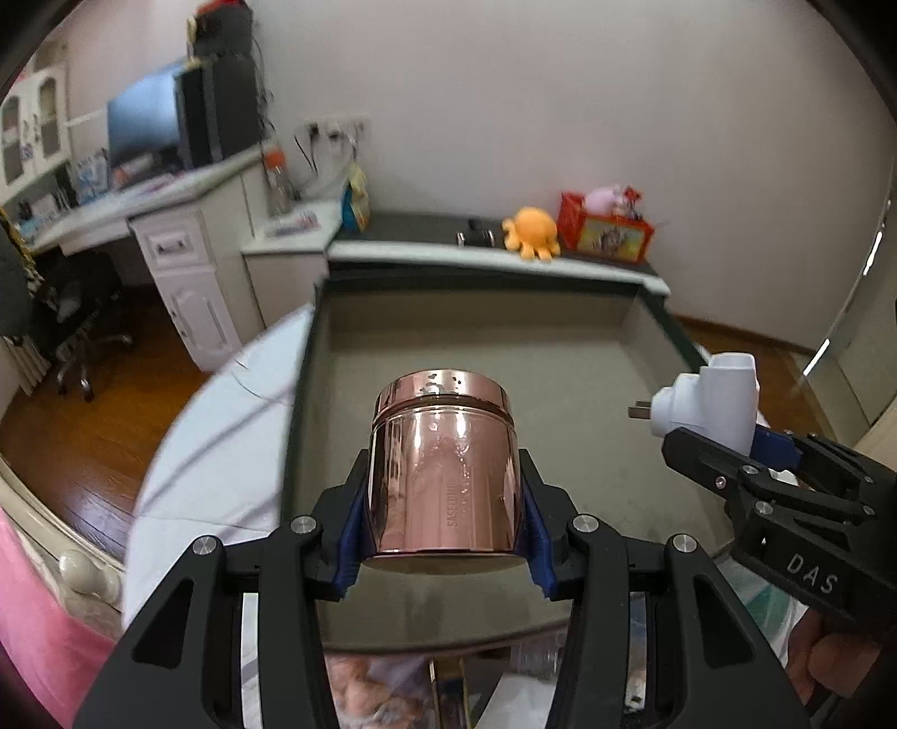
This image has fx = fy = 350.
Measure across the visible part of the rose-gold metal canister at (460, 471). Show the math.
Actual size: about 4.1 cm
Edges: (369, 471), (518, 471)
Size in pixels = 518 - 369 = 149 px
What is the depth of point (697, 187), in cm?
103.0
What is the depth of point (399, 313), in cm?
26.4
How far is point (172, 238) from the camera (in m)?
0.717
